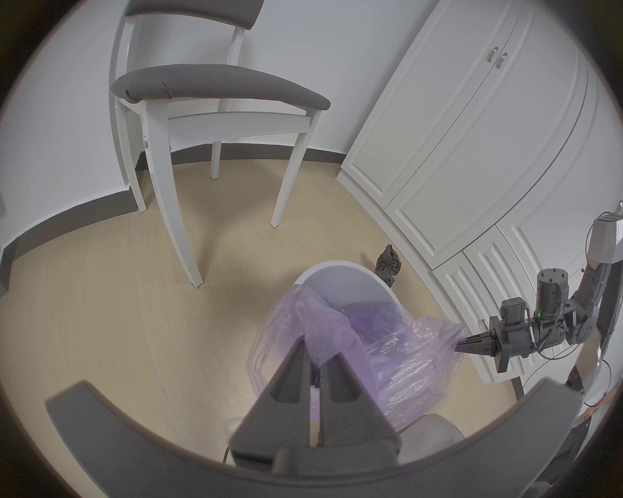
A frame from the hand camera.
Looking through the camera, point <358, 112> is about 900 mm away.
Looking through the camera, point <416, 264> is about 780 mm away.
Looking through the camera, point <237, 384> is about 292 mm away.
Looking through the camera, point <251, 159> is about 833 mm away.
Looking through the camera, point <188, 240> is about 446 mm away.
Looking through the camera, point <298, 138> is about 374 mm away.
